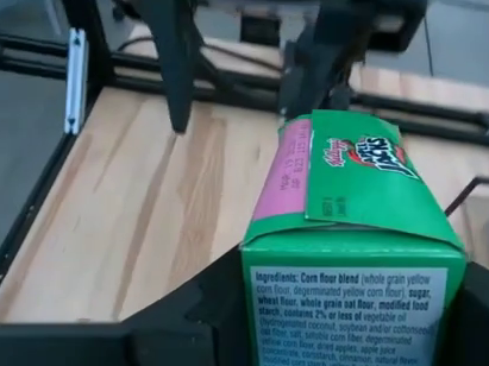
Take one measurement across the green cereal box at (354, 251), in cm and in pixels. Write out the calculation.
True span ≈ 4.2 cm
Edges: (242, 251), (463, 251)
Span in pixels = 463 − 242 = 221 px
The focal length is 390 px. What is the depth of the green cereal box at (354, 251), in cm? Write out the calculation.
Depth = focal length × true span ÷ span in pixels = 390 × 4.2 ÷ 221 = 7.4 cm
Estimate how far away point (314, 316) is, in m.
0.08
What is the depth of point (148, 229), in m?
0.52
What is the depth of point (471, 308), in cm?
6.9
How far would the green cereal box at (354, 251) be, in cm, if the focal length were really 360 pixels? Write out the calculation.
Depth = focal length × true span ÷ span in pixels = 360 × 4.2 ÷ 221 = 6.8 cm
